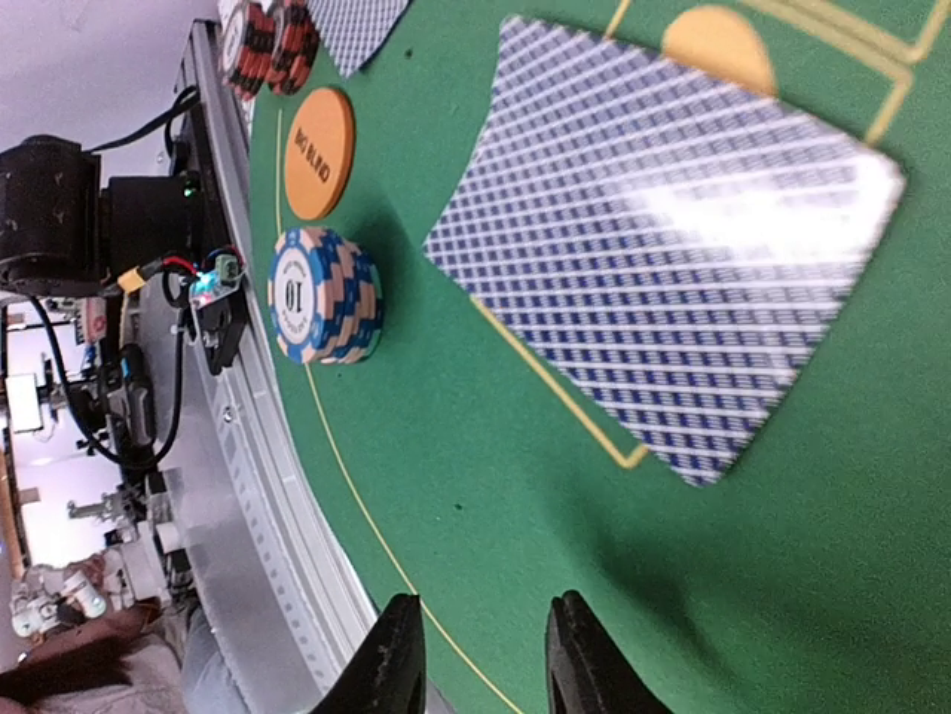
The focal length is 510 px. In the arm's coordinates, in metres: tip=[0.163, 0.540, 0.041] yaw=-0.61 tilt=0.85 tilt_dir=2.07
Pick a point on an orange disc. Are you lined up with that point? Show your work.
Orange disc: pixel (318, 152)
Where the gripper would land, going straight down: (561, 567)
Error right in the image ≈ -0.094 m
Error up in the image ≈ 0.117 m
Image right, in the arm's axes = (cos(yaw), sin(yaw)) = (cos(-0.61), sin(-0.61)) = (0.820, -0.573)
Image up, in the arm's axes = (-sin(yaw), cos(yaw)) = (0.573, 0.820)
Move = error right * image right + error up * image up = -0.094 * (0.820, -0.573) + 0.117 * (0.573, 0.820) = (-0.010, 0.150) m
Target = tip + move = (0.163, 0.540) + (-0.010, 0.150) = (0.153, 0.690) m
Length of the move = sqrt((-0.010)^2 + 0.150^2) = 0.150 m
Lined up (within 0.02 m)? 0.150 >= 0.02, so no
